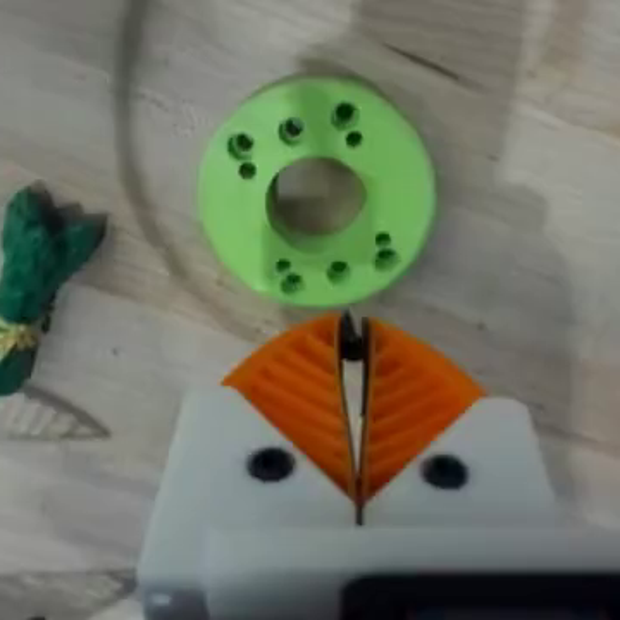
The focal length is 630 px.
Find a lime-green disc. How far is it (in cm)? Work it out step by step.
Pixel: (317, 117)
Opposite edges: (235, 275), (399, 112)
Span in pixels = √((399 − 235)² + (275 − 112)²) = 231 px
Actual span ≈ 8.7 cm
Depth = focal length × actual span ÷ span in pixels = 630 × 8.7 ÷ 231 = 23.7 cm
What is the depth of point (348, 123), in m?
0.22
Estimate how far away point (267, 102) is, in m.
0.22
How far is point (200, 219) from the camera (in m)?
0.26
